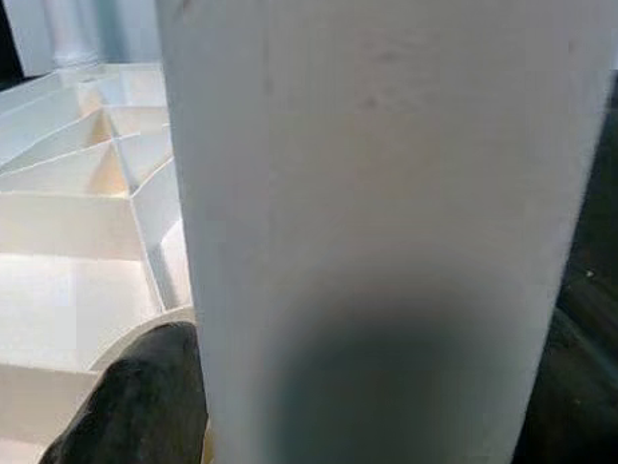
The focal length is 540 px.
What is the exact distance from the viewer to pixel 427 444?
0.187ft

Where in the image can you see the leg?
(403, 250)

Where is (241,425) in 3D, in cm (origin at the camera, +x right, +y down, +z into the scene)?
(-0.8, 2.2, 6.0)

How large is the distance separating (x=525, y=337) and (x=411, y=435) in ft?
0.052

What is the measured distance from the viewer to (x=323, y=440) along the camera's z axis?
0.057 m

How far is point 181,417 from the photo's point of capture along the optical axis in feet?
0.225

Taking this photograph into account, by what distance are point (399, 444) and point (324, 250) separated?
2.2cm

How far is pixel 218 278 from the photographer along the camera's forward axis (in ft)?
0.184

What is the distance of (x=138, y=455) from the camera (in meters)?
0.058

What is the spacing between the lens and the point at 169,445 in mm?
64

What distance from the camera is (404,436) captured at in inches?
2.21

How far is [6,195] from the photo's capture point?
0.899ft

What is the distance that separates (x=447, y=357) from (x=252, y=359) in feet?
0.066

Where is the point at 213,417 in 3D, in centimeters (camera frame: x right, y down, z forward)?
(-1.2, 2.3, 6.4)
